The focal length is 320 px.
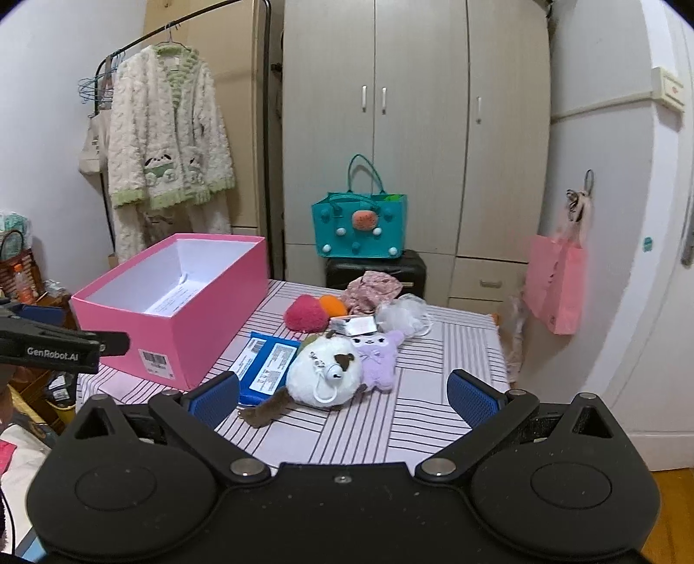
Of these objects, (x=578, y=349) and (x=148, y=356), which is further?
(x=578, y=349)

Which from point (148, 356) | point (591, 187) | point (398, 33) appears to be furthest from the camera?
point (398, 33)

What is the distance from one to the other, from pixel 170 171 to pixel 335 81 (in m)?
0.664

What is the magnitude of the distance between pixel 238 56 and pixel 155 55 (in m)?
0.391

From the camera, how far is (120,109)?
0.725 m

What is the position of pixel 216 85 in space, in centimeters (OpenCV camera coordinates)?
(-54.6, -92.3, 108.5)

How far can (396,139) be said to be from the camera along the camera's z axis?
3.353ft

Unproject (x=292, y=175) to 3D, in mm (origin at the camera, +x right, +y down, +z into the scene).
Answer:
(-194, -467, 1146)

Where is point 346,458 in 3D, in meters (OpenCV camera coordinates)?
(0.003, 0.153, 0.284)

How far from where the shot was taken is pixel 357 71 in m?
0.927

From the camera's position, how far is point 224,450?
64 millimetres

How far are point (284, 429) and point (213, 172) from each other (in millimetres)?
1132

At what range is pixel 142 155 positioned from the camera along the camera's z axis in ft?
2.766

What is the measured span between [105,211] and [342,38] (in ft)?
4.426

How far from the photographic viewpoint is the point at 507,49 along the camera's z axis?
767 mm

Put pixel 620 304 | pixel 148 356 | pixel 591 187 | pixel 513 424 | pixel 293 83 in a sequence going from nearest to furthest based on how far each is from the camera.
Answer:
pixel 513 424 < pixel 148 356 < pixel 620 304 < pixel 591 187 < pixel 293 83

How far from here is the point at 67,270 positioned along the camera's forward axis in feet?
3.654

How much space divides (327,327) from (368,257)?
2.022 feet

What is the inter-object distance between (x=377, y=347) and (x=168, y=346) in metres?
0.247

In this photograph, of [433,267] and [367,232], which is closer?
[367,232]

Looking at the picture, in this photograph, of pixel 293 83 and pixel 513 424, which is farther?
pixel 293 83

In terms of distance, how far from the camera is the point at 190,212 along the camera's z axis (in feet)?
4.074

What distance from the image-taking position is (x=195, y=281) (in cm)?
58.6
